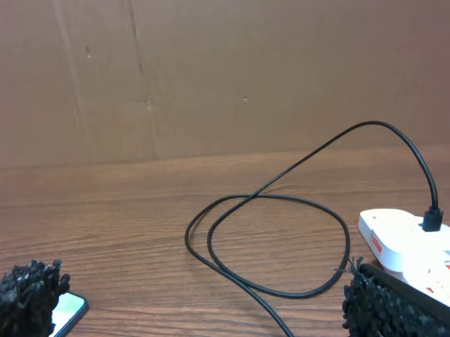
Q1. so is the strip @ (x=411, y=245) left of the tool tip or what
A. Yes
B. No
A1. B

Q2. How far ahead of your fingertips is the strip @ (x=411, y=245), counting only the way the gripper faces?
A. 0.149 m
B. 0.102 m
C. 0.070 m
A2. A

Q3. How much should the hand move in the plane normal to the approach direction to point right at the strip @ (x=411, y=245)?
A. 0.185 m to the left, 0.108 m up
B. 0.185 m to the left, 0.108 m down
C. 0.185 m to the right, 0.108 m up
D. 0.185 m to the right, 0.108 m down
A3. D

